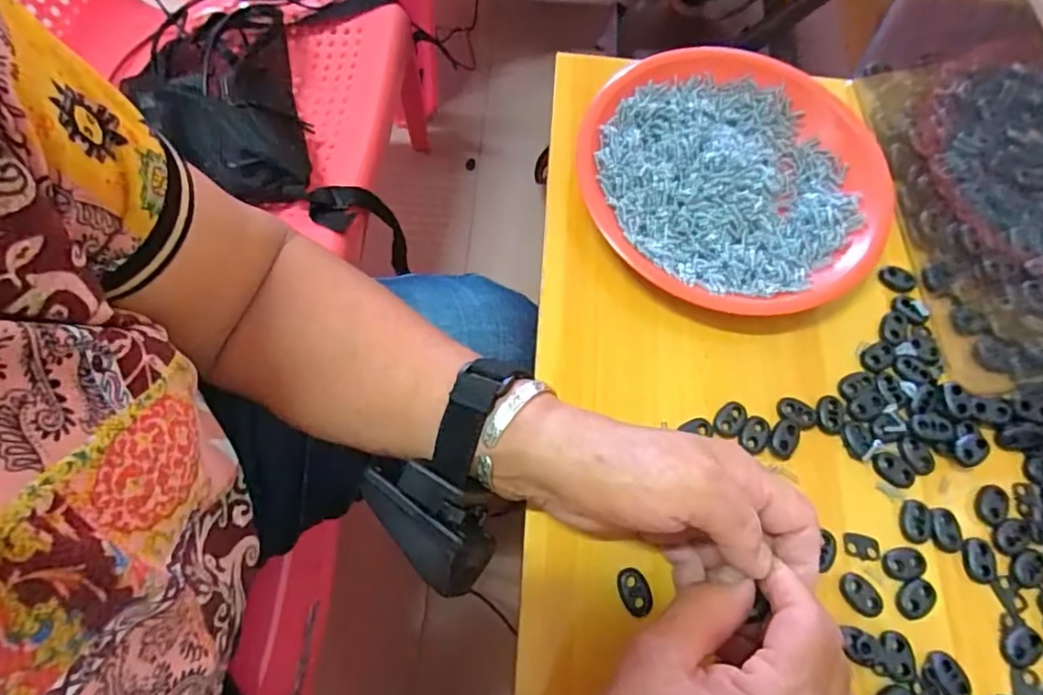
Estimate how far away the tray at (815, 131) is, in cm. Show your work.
Endpoints: (577, 181), (891, 181)
Physical size ≈ 20.6 cm
Apparent size = 891 − 577 = 314 px
Focal length ≈ 570 px
Distance from the camera = focal length × physical size ÷ apparent size = 570 × 20.6 ÷ 314 = 37.4 cm
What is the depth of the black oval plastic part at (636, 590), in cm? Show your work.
Endpoints: (624, 568), (645, 617)
Physical size ≈ 2.7 cm
Apparent size = √((645 − 624)² + (617 − 568)²) = 53 px
Distance from the camera = focal length × physical size ÷ apparent size = 570 × 2.7 ÷ 53 = 29.0 cm
